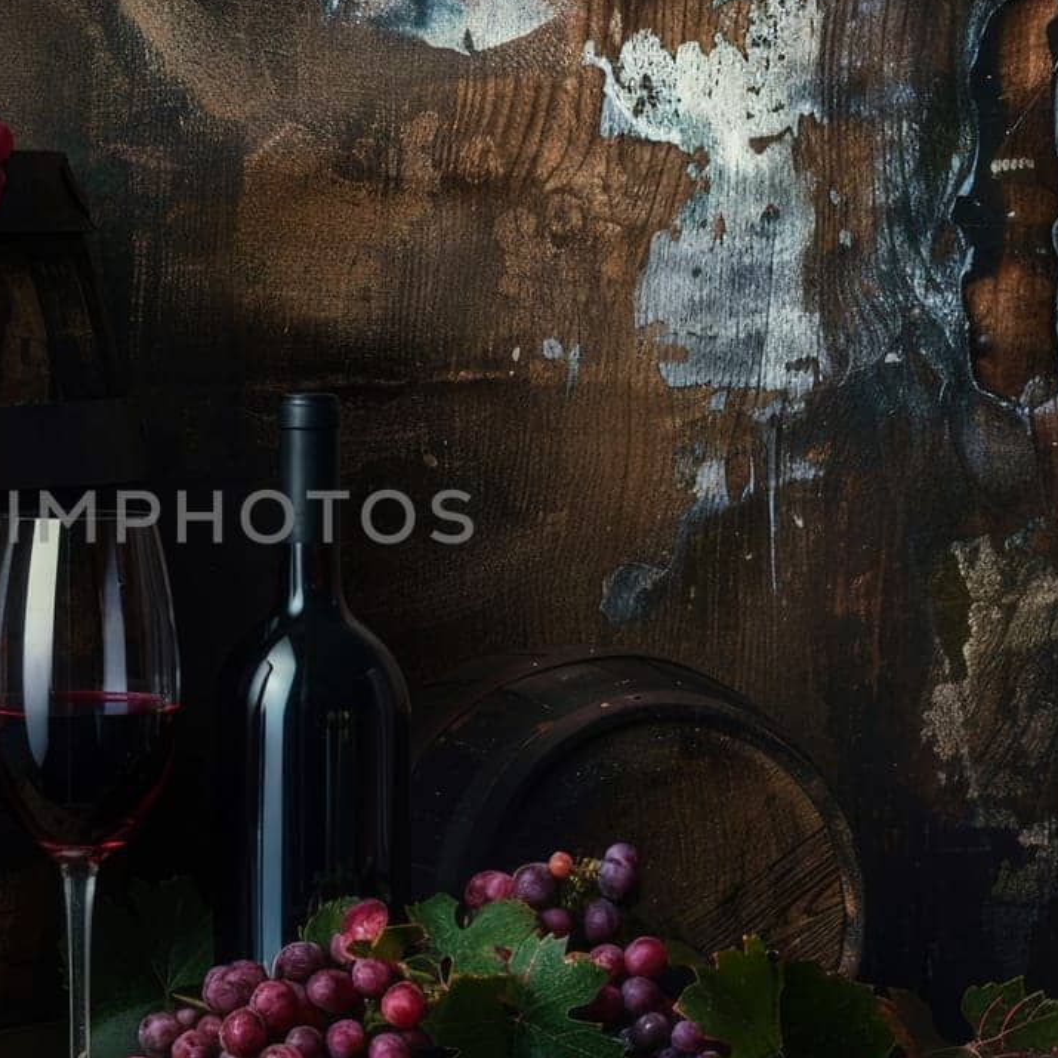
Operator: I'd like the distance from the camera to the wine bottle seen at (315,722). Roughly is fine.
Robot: 140 centimetres
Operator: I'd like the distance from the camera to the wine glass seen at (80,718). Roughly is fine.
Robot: 129 centimetres
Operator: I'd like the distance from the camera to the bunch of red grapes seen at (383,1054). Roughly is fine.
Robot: 129 centimetres
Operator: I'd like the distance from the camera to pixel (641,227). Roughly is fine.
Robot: 163 centimetres
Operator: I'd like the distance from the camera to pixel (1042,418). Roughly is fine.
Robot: 163 centimetres
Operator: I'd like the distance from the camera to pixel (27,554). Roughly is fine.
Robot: 131 centimetres
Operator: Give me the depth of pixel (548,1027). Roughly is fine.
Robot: 129 centimetres
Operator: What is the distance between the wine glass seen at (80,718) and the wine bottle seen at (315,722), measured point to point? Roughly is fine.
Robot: 15 centimetres
